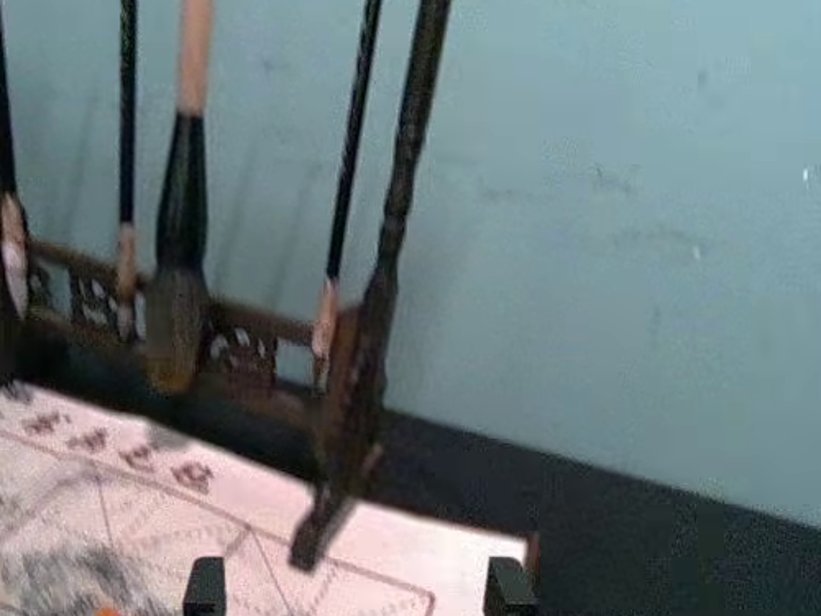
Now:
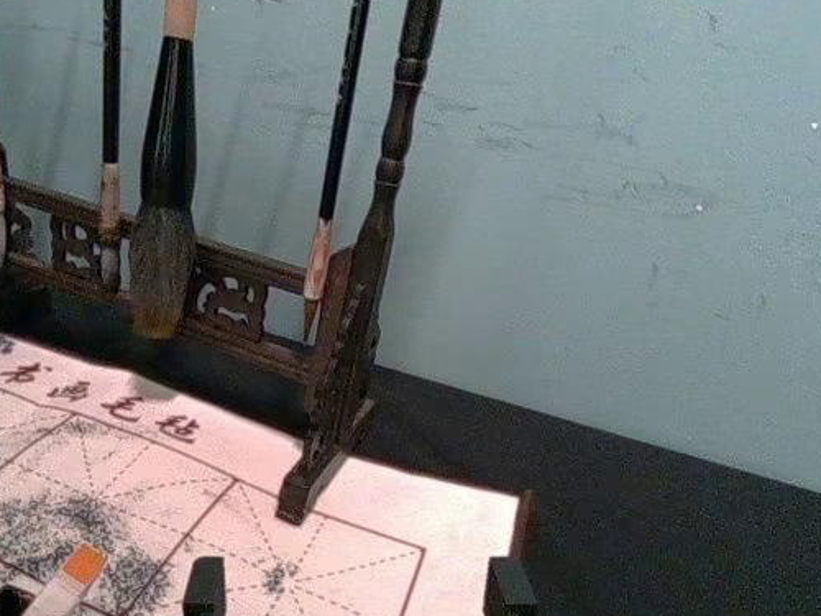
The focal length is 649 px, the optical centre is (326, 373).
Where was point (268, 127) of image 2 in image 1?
[276, 181]
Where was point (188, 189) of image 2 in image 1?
[200, 251]
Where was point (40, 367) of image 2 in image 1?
[59, 418]
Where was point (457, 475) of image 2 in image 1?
[466, 519]
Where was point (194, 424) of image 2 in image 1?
[208, 473]
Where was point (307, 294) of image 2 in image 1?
[316, 348]
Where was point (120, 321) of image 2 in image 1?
[136, 371]
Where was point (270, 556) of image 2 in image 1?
[283, 605]
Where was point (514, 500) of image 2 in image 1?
[522, 542]
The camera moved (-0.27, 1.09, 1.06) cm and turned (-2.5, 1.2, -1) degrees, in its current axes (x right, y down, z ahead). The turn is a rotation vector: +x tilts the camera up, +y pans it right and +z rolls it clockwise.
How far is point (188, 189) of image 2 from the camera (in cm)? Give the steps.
In image 1: (200, 251)
Lens distortion: small
Without the rotation = (200, 251) rotated by (2.5, -1.2, 1) degrees = (187, 218)
Shift in y = 218 − 189 = 29 px
Pixels from centre = 218 − 373 = -155 px
Depth = (focal length × move down − pixels from centre × move ahead) ÷ shift = (649 × 1.09 − (-155) × 1.06) ÷ 29 = (707.41 − (-164.3)) ÷ 29 = 871.71 ÷ 29 = 30.1 cm
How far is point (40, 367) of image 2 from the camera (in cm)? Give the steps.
In image 1: (59, 418)
Lens distortion: small
Without the rotation = (59, 418) rotated by (2.5, -1.2, 1) degrees = (43, 385)
Shift in y = 385 − 367 = 18 px
Pixels from centre = 385 − 373 = 12 px
Depth = (focal length × move down − pixels from centre × move ahead) ÷ shift = (649 × 1.09 − 12 × 1.06) ÷ 18 = (707.41 − 12.72) ÷ 18 = 694.69 ÷ 18 = 38.6 cm
